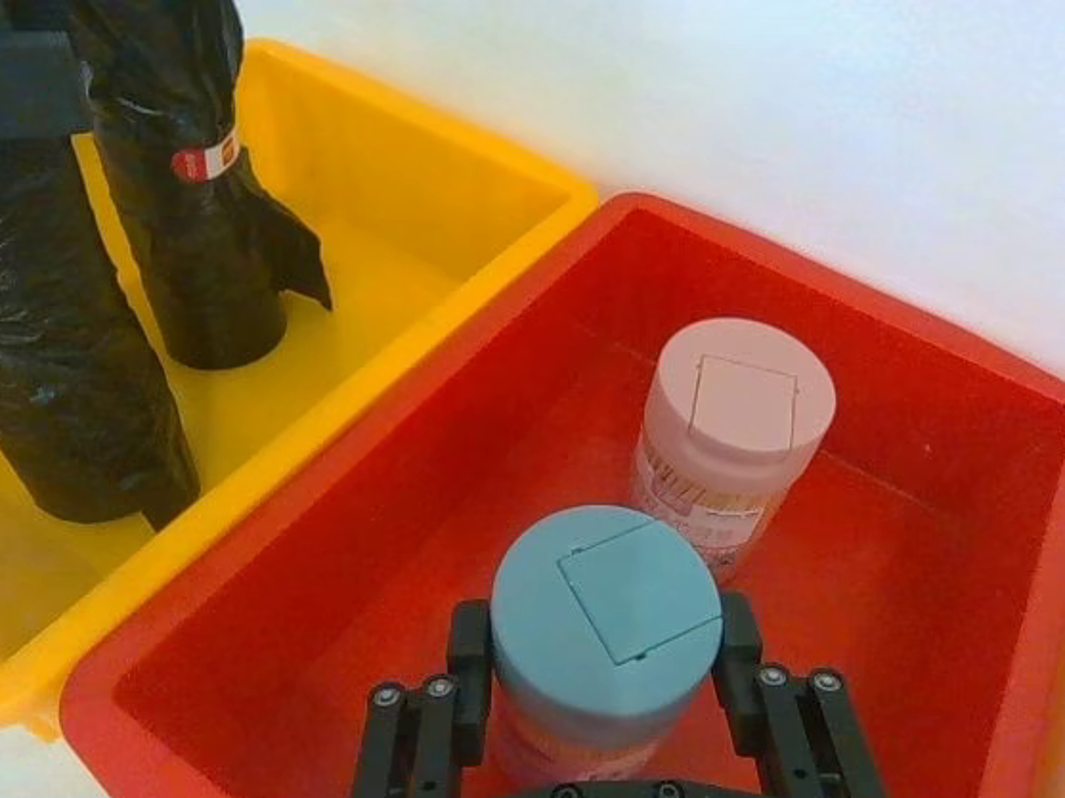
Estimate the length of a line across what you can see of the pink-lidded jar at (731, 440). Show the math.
Actual size ≈ 4.8 cm
Edge pixels: (650, 385), (794, 483)
Size in the image = √((794 - 650)² + (483 - 385)²) = 174 px
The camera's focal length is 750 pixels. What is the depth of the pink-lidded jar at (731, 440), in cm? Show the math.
Depth = focal length · actual size / size in the image = 750 · 4.8 / 174 = 20.7 cm
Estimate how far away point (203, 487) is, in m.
0.26
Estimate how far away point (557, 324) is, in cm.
25.9
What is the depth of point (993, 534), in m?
0.23
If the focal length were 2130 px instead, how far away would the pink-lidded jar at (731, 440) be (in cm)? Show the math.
Depth = focal length · actual size / size in the image = 2130 · 4.8 / 174 = 58.8 cm
